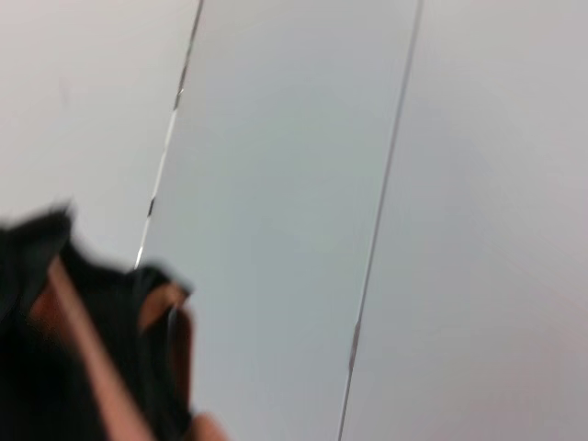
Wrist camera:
In this image, which is closer: the surface at (459, 295) or the surface at (310, 196)?
(A) the surface at (459, 295)
(B) the surface at (310, 196)
-> (A) the surface at (459, 295)
In this image, which is closer: the surface at (389, 54) or the surface at (446, 407)?
(A) the surface at (389, 54)
(B) the surface at (446, 407)
-> (B) the surface at (446, 407)
In this image, which is closer: the surface at (398, 221) or the surface at (98, 191)?
(A) the surface at (398, 221)
(B) the surface at (98, 191)
-> (A) the surface at (398, 221)
